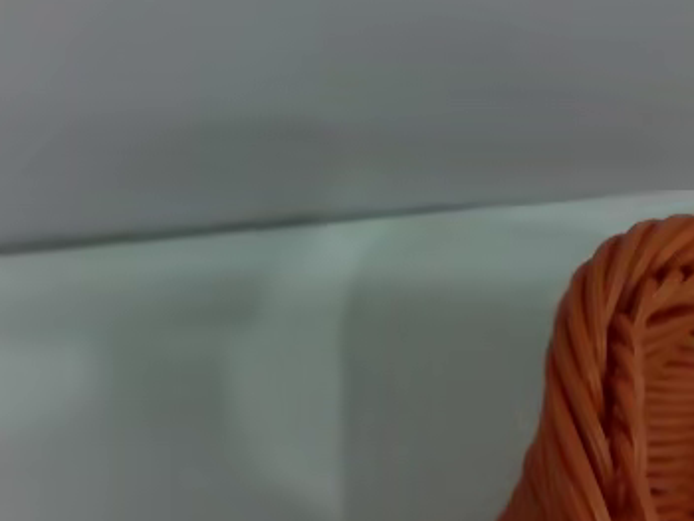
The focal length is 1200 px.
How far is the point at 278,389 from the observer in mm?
325

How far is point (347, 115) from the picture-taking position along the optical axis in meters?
0.301

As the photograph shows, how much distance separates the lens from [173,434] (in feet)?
1.035

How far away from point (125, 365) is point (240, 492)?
46 mm

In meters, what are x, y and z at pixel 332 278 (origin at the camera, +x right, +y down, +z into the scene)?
(-0.004, 0.005, 0.342)

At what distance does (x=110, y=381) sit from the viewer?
0.319 m

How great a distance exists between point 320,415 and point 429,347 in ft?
0.124

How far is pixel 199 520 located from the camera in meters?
0.307

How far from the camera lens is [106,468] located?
30.9 centimetres

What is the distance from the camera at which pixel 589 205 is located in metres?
0.369

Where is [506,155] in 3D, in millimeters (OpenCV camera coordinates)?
(44, -29, 334)

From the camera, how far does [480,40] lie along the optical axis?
0.277 meters

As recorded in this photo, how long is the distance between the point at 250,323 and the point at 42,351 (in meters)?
0.056

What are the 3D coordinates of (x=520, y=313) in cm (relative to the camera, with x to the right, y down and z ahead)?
(5.0, 1.5, 34.9)

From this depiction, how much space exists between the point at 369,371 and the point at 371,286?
26mm

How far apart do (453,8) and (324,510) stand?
13.3 centimetres

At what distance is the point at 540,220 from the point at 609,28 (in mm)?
93

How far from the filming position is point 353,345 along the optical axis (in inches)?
13.18
